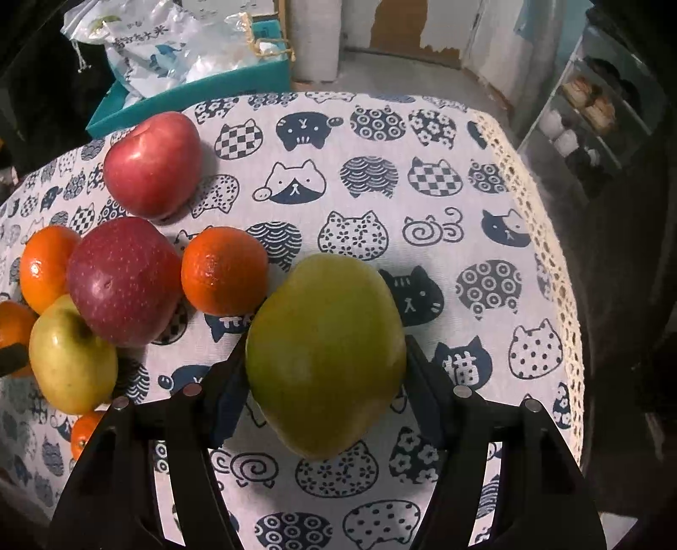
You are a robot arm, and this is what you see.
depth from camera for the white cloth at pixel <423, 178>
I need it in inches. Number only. 6.5
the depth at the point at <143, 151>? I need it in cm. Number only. 10.7
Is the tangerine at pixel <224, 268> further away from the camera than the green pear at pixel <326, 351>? Yep.
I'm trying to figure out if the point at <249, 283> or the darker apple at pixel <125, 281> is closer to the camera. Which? darker apple at pixel <125, 281>
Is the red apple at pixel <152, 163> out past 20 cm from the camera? Nope.
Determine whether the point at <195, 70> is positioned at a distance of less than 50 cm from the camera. Yep.
